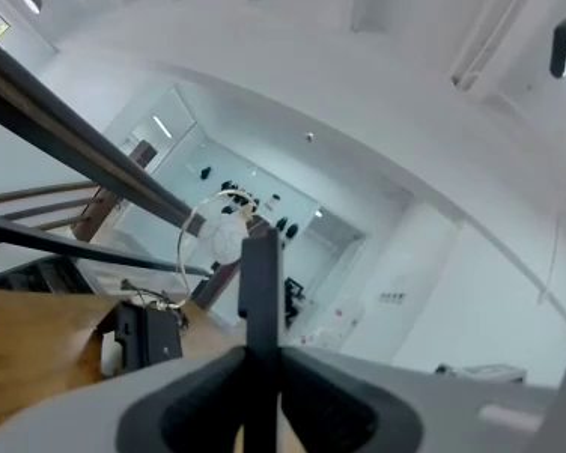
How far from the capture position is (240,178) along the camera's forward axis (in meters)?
3.95

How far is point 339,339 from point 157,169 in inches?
151.13

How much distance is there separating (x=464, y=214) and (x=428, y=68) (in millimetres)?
1586

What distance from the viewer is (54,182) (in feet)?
4.18

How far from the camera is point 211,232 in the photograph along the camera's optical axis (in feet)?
1.79

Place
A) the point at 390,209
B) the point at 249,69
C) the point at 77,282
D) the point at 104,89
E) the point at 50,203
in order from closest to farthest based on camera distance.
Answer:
the point at 50,203 → the point at 77,282 → the point at 249,69 → the point at 104,89 → the point at 390,209

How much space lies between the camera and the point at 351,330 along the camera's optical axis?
245.2 centimetres

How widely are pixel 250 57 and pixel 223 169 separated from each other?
222.4 cm

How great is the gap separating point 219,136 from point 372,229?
10.678ft

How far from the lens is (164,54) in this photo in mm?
2210

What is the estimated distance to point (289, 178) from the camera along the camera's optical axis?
3.85m

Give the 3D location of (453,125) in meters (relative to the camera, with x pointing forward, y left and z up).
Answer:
(1.755, -1.555, 0.908)

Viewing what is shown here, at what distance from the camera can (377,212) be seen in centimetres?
370.9

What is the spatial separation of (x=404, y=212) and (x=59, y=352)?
4251 millimetres

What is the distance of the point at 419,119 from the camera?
1.77 meters

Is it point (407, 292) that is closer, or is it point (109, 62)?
point (407, 292)

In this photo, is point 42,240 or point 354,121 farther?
point 354,121

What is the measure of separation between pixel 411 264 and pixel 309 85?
6.417 feet

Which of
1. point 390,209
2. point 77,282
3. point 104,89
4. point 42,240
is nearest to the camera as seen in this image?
point 42,240

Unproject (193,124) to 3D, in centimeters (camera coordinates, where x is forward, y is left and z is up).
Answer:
(387.1, 163.9, 195.2)

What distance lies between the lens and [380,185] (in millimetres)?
3808

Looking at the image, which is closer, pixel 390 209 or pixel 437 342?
pixel 437 342

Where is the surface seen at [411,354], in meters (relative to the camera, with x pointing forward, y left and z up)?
(1.342, -0.897, -0.854)
